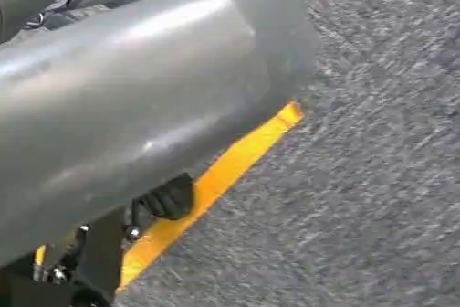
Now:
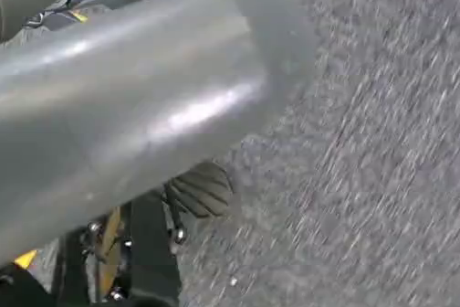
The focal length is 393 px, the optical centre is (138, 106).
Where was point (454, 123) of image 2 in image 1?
[424, 206]
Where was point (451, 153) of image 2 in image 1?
[410, 231]
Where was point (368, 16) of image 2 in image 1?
[386, 82]
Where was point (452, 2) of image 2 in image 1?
out of view
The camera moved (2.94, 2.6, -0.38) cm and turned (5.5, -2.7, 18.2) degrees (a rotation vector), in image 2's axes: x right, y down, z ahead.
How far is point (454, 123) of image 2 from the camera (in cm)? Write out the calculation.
Same point in image 1: (424, 206)
Lens distortion: too large to triangulate
Depth by eye: about 45.1 cm
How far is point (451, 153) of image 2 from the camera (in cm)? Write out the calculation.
Same point in image 1: (410, 231)
Lens distortion: too large to triangulate
Depth by eye: about 45.8 cm
